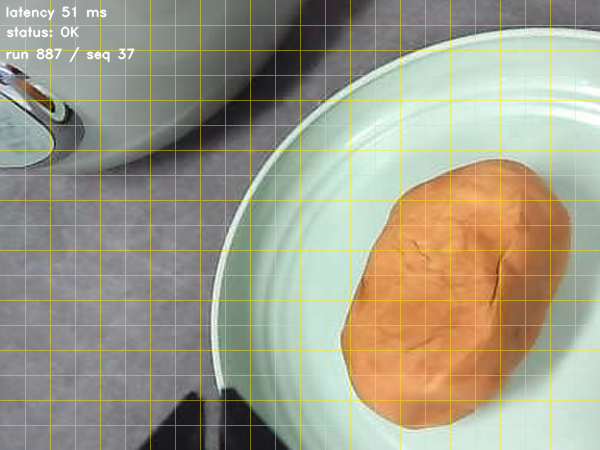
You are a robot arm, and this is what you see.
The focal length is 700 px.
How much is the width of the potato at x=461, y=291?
58 millimeters

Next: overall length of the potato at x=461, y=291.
89 millimeters

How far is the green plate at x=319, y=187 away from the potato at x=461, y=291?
99 millimeters

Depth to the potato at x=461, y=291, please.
205 millimeters

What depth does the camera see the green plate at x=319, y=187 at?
292 millimeters

